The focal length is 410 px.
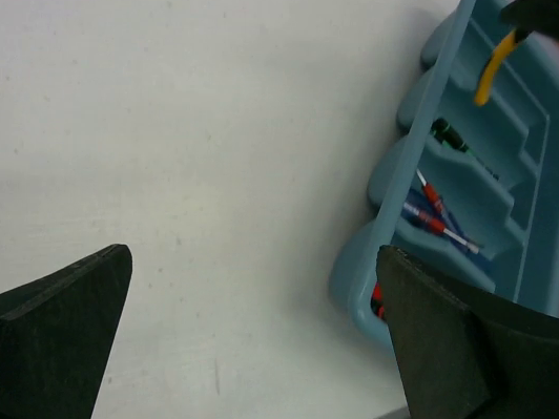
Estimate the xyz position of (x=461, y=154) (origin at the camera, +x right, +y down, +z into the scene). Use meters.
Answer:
(0.216, -0.065, 0.490)

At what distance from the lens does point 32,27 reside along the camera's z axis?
12.61 inches

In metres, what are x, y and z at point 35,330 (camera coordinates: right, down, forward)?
(-0.054, 0.027, 0.089)

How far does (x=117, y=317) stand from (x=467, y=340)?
0.352ft

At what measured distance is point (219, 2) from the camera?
0.423 m

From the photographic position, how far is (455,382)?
8.9cm

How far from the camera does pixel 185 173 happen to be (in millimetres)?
372

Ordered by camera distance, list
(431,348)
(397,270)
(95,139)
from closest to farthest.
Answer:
(431,348), (397,270), (95,139)

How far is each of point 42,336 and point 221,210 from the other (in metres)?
0.295

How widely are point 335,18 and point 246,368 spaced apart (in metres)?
0.423

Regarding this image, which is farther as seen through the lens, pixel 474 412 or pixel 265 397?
pixel 265 397

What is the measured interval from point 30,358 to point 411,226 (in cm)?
40.9

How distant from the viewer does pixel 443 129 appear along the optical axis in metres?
0.556

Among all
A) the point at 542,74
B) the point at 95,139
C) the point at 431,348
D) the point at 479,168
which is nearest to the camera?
the point at 431,348

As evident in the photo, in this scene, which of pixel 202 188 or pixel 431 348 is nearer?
pixel 431 348

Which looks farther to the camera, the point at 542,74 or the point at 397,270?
the point at 542,74

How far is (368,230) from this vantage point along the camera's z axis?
0.407m

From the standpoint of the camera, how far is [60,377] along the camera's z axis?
3.89 inches

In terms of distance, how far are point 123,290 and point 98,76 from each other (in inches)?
10.43

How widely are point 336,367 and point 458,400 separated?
1.188ft

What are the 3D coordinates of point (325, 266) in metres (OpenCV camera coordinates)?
(0.049, 0.061, 0.441)

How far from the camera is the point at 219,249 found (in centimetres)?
37.8

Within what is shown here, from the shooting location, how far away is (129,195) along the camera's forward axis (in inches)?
13.44
